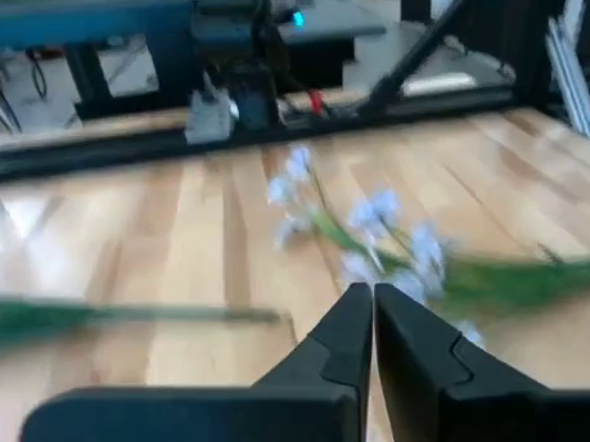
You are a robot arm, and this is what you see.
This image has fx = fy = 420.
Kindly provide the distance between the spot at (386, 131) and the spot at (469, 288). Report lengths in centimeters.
That's roughly 29.8 centimeters.
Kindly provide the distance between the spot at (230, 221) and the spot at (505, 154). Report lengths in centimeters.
That's roughly 29.4 centimeters.
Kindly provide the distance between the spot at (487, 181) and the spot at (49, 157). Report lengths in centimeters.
That's roughly 47.8 centimeters.
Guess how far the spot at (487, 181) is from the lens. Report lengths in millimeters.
Around 382 millimeters.
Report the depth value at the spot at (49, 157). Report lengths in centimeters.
50.1 centimeters.
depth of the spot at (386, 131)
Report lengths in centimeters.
Estimated at 50.6 centimeters.
